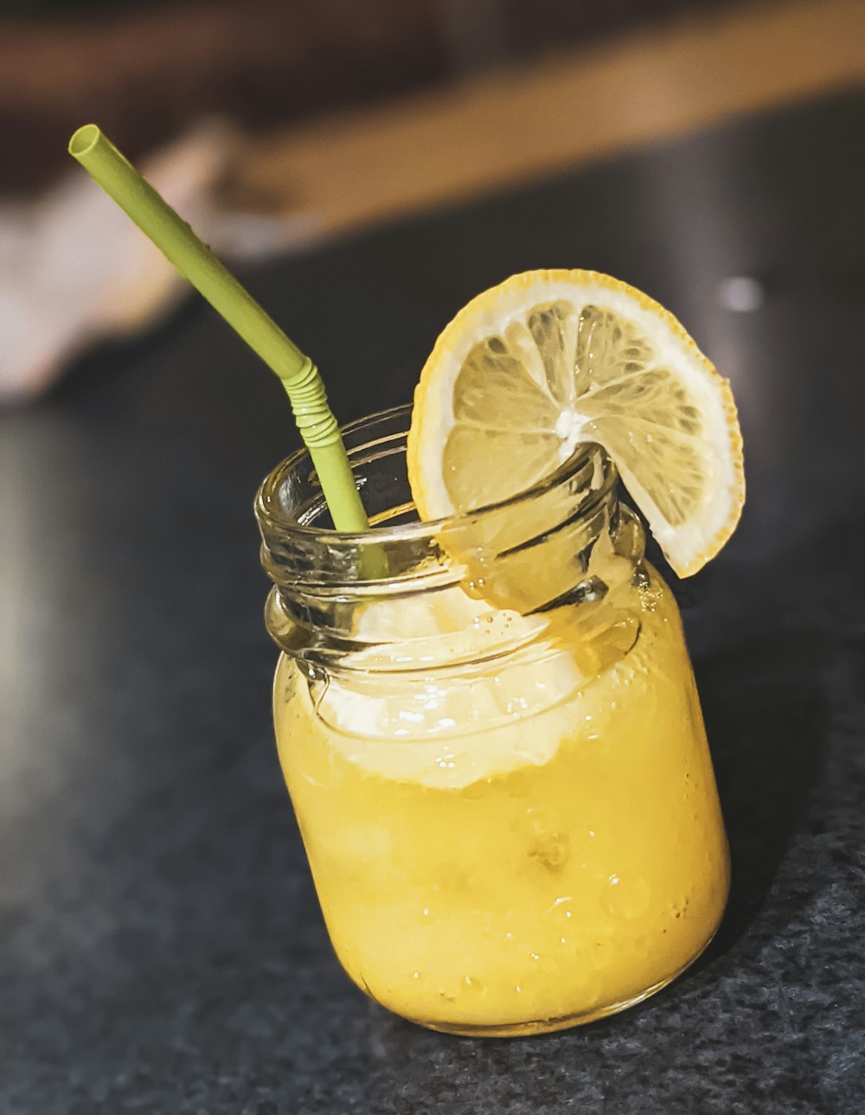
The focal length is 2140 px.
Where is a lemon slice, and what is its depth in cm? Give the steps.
Location: (579, 394)
Endpoints: (428, 365), (740, 455)
Span in the image = √((740 - 428)² + (455 - 365)²) = 325 px
Actual span ≈ 6.0 cm
Depth = focal length × actual span / span in the image = 2140 × 6.0 / 325 = 39.5 cm
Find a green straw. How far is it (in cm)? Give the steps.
Location: (236, 315)
Endpoints: (86, 124), (367, 525)
Span in the image = √((367 - 86)² + (525 - 124)²) = 490 px
Actual span ≈ 8.4 cm
Depth = focal length × actual span / span in the image = 2140 × 8.4 / 490 = 36.7 cm
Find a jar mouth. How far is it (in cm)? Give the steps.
Location: (416, 531)
Endpoints: (255, 497), (617, 474)
Span in the image = √((617 - 255)² + (497 - 474)²) = 363 px
Actual span ≈ 6.7 cm
Depth = focal length × actual span / span in the image = 2140 × 6.7 / 363 = 39.5 cm
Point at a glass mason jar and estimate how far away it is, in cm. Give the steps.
Location: (491, 746)
Endpoints: (375, 416), (586, 1018)
Span in the image = √((586 - 375)² + (1018 - 416)²) = 638 px
Actual span ≈ 11.8 cm
Depth = focal length × actual span / span in the image = 2140 × 11.8 / 638 = 39.6 cm
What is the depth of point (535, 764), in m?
0.385
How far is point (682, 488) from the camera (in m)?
0.408
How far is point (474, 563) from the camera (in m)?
0.381
